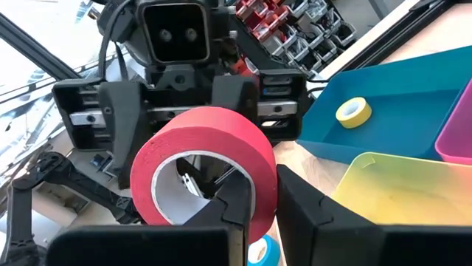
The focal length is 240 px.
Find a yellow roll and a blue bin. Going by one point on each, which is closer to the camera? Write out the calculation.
Yellow roll: pixel (352, 111), depth: about 45.3 cm
Blue bin: pixel (390, 126), depth: about 40.4 cm
Depths: 40.4 < 45.3
Closer: blue bin
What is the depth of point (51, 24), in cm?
356.7
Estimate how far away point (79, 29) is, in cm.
378.9
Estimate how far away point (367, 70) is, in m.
0.453
